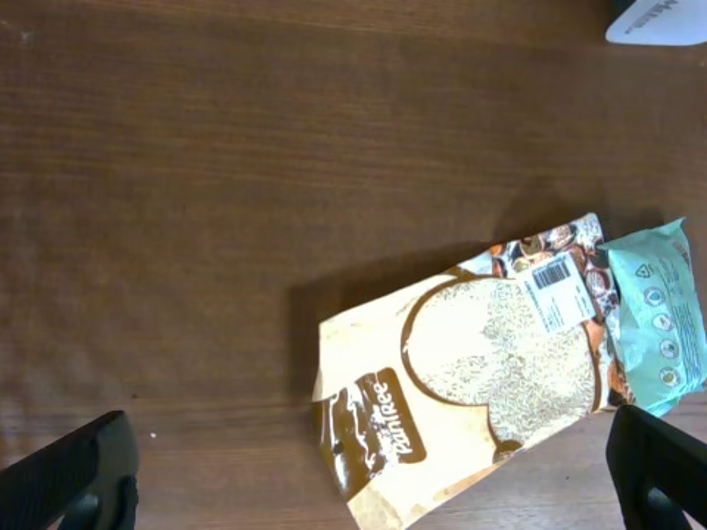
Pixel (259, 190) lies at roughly 31.8 cm from the camera.
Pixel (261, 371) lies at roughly 32.4 cm from the camera.
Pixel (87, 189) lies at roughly 30.6 cm from the camera.
